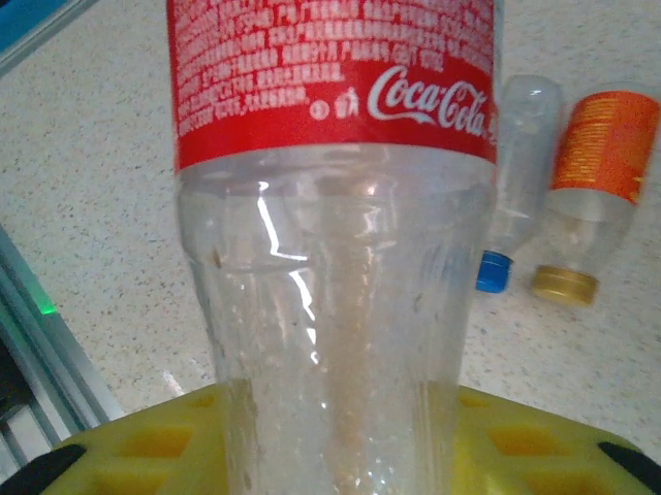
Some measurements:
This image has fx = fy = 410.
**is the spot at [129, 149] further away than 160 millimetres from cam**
Yes

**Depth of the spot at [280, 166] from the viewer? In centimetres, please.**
I'd say 6.1 centimetres.

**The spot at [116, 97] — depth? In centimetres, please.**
Somewhere near 40.7 centimetres.

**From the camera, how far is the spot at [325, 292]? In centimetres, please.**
Close to 6.2 centimetres.

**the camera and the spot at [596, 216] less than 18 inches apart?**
Yes

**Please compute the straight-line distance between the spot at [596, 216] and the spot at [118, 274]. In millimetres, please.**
Looks like 380 millimetres.

